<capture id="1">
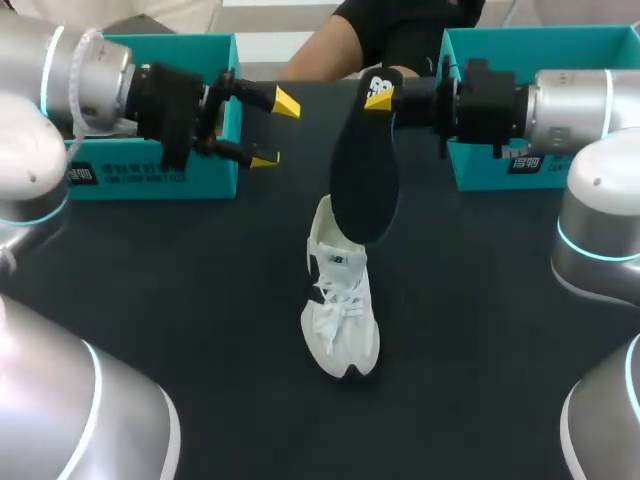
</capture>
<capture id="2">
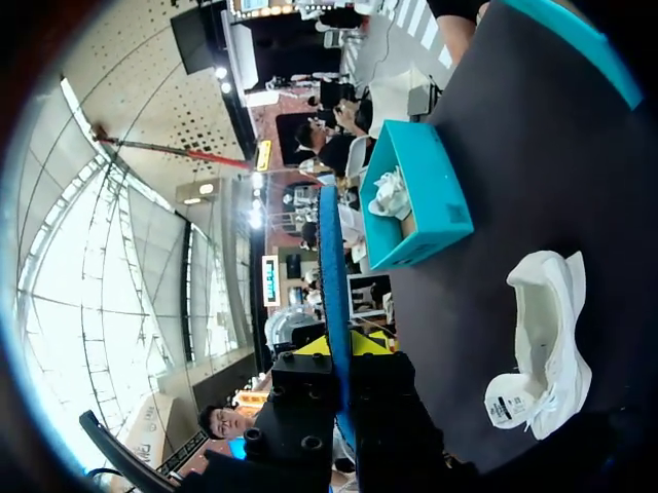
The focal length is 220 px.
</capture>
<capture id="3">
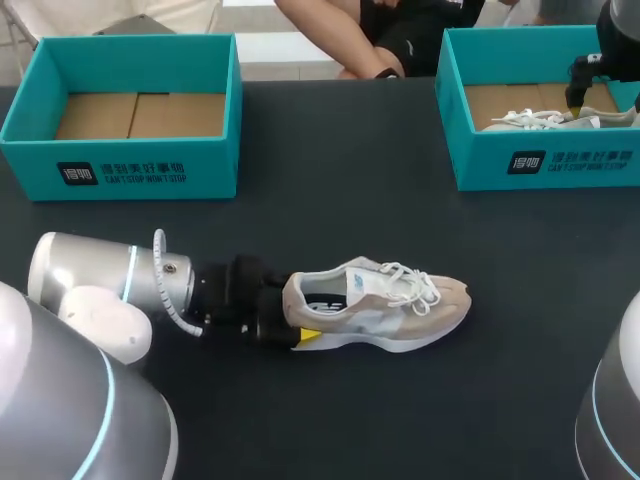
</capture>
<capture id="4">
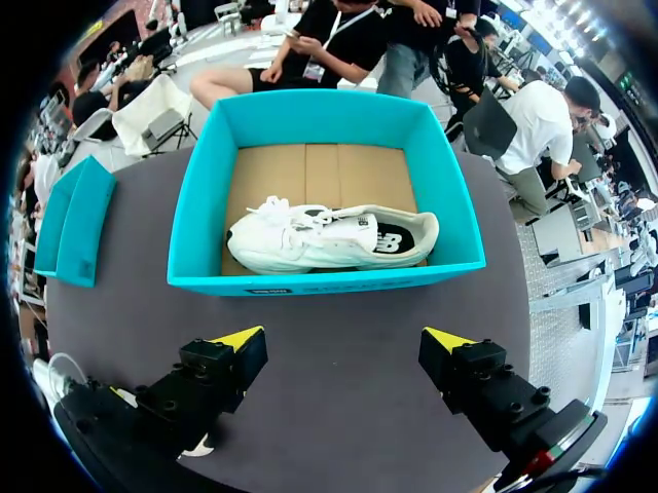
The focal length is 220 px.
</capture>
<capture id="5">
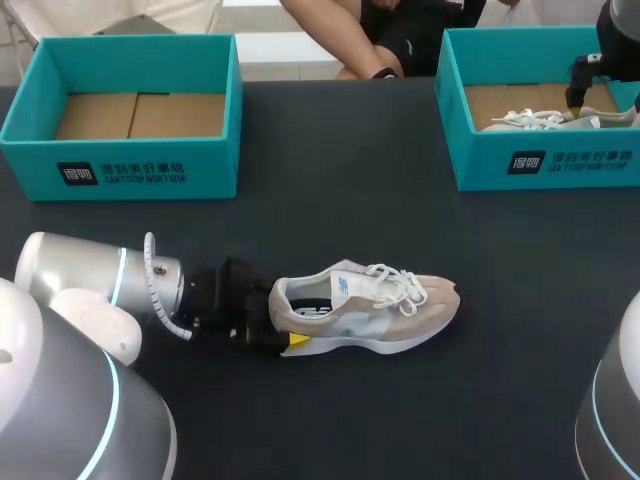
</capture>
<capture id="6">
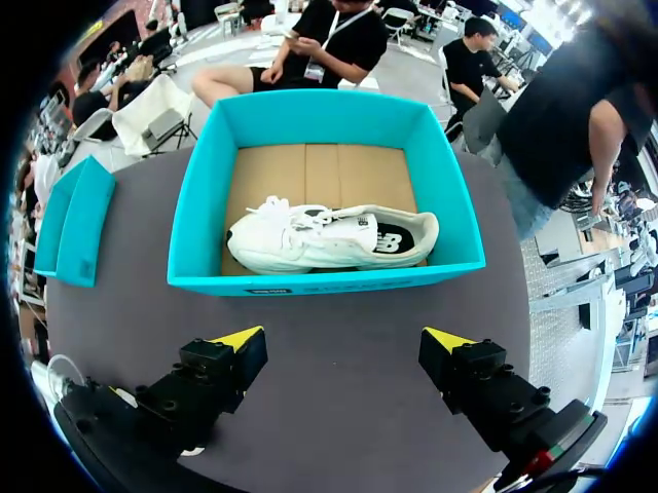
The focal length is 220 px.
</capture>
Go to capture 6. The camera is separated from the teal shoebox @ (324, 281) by 0.20 m.
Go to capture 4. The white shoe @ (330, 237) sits 0.25 m from the camera.
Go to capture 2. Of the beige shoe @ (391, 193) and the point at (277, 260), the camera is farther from the point at (277, 260).
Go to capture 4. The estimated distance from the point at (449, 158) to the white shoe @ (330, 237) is 0.22 m.
